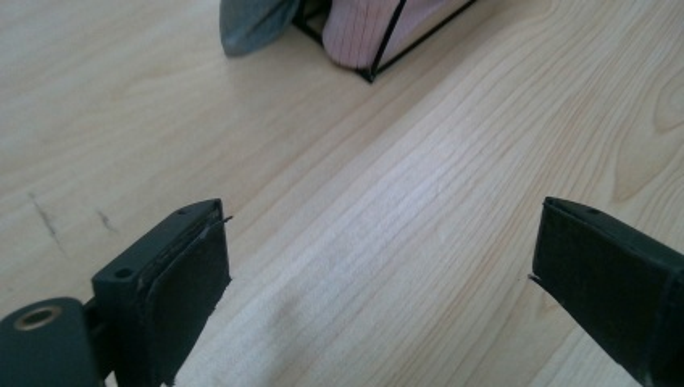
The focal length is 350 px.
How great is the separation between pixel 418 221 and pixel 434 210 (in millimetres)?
10

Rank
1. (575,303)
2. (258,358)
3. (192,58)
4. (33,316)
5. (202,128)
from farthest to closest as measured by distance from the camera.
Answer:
(192,58)
(202,128)
(258,358)
(575,303)
(33,316)

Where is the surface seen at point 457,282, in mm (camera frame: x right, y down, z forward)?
(52, 41, 159)

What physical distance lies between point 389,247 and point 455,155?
63mm

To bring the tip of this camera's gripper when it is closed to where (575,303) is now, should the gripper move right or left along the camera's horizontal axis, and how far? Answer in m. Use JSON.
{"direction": "right", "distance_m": 0.045}

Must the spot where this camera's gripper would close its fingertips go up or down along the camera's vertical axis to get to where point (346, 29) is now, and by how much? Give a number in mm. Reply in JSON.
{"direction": "up", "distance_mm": 95}

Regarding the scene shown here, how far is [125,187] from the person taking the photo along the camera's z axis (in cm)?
17.8

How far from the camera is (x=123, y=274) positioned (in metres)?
0.062

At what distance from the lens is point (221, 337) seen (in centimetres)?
14.9

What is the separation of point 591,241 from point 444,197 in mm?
101

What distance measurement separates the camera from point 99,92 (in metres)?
0.203

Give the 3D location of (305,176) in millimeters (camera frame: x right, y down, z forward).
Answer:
(-19, -9, 181)

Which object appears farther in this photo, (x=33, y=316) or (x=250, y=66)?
(x=250, y=66)

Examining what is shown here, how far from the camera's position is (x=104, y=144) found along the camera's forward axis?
18.8cm

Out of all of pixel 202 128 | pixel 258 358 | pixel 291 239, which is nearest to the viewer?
pixel 258 358

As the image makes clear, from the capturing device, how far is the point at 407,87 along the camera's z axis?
0.673ft

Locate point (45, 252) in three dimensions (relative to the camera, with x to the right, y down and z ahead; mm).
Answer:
(-140, 28, 164)

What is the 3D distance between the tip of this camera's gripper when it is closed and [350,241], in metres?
0.056

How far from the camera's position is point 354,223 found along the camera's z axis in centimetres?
17.1

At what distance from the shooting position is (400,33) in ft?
0.660

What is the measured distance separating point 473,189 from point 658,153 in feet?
0.347

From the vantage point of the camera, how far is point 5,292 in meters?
0.156

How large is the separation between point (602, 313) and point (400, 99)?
0.152 meters

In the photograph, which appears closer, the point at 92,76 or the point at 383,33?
the point at 383,33

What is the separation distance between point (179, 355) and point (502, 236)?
5.81 inches

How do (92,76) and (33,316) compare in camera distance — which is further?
(92,76)

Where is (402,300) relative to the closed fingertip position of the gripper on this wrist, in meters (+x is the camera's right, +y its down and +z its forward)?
(0.017, 0.040, 0.042)
